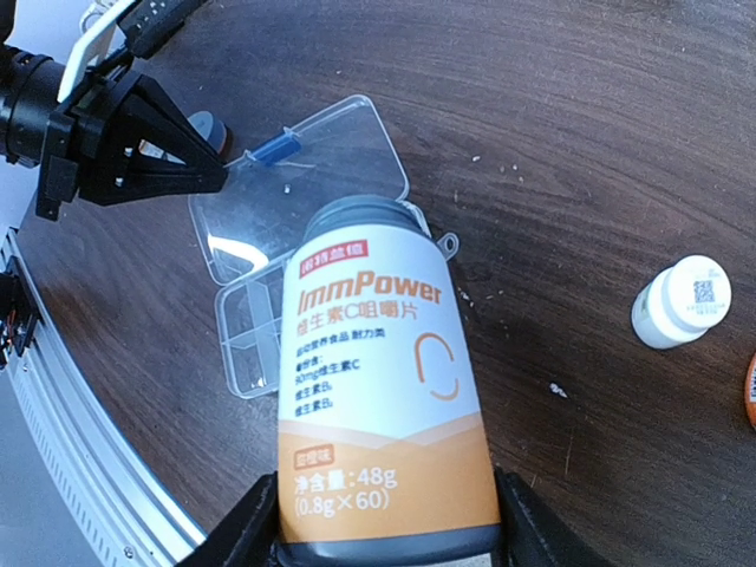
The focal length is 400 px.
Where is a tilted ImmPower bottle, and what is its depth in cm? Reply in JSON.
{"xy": [378, 356], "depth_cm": 8.4}
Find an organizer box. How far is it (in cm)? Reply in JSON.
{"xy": [254, 325], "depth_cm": 21.8}
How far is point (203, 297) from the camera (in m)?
0.248
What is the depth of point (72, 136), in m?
0.137
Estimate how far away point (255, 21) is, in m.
0.331
